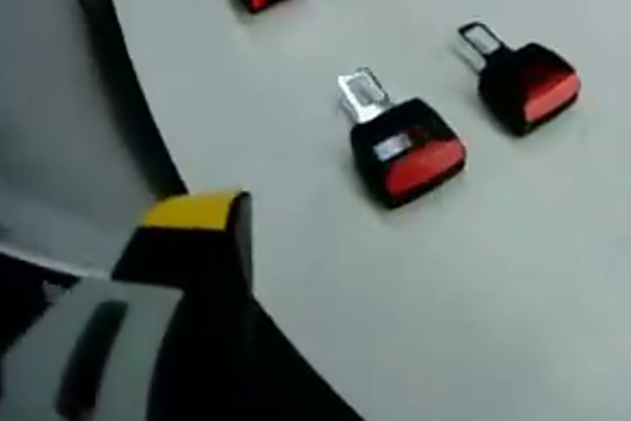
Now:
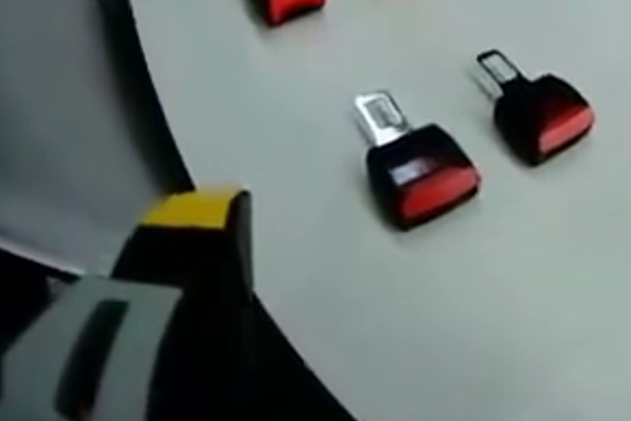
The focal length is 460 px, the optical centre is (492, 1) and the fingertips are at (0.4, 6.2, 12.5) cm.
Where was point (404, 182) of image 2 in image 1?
[389, 158]
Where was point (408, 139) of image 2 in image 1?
[391, 115]
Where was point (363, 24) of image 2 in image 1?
[344, 5]
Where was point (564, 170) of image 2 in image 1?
[552, 140]
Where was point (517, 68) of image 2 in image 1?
[499, 38]
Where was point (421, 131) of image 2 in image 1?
[404, 106]
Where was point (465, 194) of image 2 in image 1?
[451, 168]
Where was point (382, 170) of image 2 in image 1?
[366, 147]
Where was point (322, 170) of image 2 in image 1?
[307, 153]
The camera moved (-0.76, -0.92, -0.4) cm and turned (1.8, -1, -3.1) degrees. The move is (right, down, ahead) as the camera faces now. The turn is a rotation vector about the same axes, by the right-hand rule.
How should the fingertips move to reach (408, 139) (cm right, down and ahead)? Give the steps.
Match in image 1: (391, 115)
Lens distortion: small
With the camera's turn undone = (391, 115) rotated by (-1.8, 1, 3.1) degrees = (392, 125)
Disparity in x = 392 - 408 = -16 px
Pixels from centre = 392 - 492 = -100 px
Depth = (focal length × move right - pixels from centre × move ahead) / disparity = (460 × (-0.76) - (-100) × (-0.4)) / (-16) = (-349.6 - 40) / (-16) = -389.6 / (-16) = 24.4 cm
Right of the camera ≈ -4.6 cm
Down from the camera ≈ 7.7 cm
From the fingertips = (right, down, depth) - fingertips = (-4.6, 7.7, 24.4) - (0.4, 6.2, 12.5) = (-5.0, 1.5, 11.9) cm
Between the fingers? no
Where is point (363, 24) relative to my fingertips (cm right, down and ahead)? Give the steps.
Match in image 1: (344, 5)
Lens distortion: too large to triangulate
Depth ≈ 33.3 cm
Right of the camera ≈ -9.6 cm
Down from the camera ≈ 1.7 cm
From the fingertips = (right, down, depth) - fingertips = (-9.6, 1.7, 33.3) - (0.4, 6.2, 12.5) = (-10.0, -4.5, 20.8) cm
Between the fingers? no
